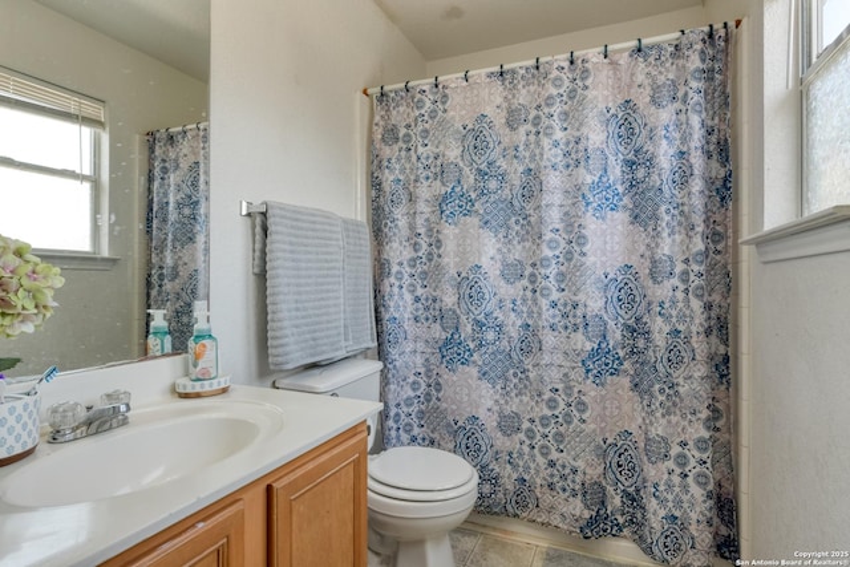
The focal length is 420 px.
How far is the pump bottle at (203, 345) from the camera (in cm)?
113.0
